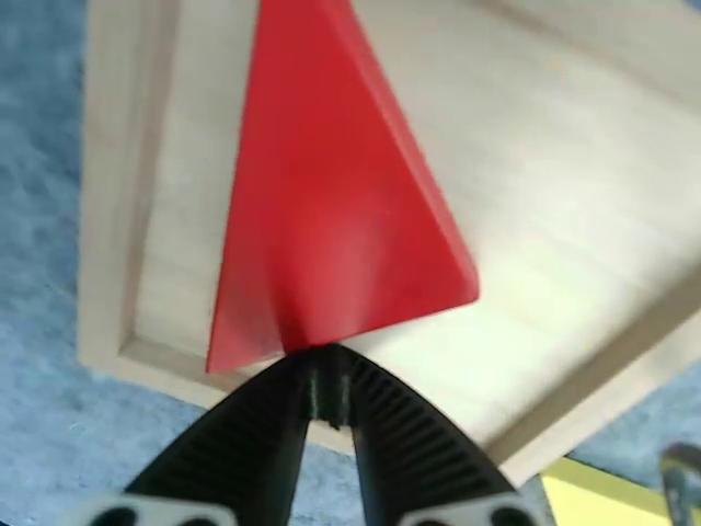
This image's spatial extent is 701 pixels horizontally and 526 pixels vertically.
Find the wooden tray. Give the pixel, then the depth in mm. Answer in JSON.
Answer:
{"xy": [111, 219], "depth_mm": 97}

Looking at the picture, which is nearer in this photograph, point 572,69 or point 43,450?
point 572,69

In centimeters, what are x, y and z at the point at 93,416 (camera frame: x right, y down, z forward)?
(-8.5, 4.8, 15.7)

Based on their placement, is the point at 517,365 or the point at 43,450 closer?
the point at 517,365

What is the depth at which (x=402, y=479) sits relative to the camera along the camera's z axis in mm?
83

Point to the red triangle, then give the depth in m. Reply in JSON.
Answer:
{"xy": [330, 209], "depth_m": 0.092}

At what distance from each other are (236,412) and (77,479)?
0.135m

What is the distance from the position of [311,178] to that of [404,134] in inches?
0.72

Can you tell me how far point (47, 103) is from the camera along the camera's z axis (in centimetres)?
8.9

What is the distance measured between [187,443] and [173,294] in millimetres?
38

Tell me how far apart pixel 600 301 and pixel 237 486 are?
7.7 centimetres

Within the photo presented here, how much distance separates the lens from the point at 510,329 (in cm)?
10.8

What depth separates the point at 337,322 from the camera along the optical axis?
0.360ft

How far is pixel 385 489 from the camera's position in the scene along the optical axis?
0.268 ft

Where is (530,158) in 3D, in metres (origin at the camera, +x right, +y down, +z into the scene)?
(0.028, -0.018, 0.083)

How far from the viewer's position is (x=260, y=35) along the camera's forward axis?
7.3 centimetres

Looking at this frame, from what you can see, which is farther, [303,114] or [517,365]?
[517,365]

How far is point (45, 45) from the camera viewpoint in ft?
0.271

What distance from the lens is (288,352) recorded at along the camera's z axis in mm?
118
